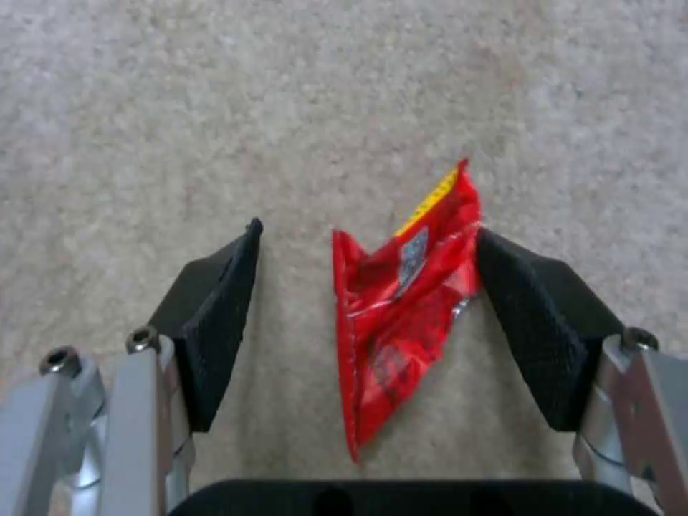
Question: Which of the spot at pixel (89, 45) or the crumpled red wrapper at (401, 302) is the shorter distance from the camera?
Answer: the crumpled red wrapper at (401, 302)

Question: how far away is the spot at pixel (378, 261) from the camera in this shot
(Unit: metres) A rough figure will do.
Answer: 0.13 metres

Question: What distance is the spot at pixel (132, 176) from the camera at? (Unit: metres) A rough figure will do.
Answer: 0.15 metres

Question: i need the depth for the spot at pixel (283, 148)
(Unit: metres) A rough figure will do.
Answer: 0.15 metres

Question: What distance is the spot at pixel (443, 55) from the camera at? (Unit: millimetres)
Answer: 159 millimetres

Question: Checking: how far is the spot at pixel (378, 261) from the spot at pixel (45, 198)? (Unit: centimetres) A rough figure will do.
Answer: 15 centimetres

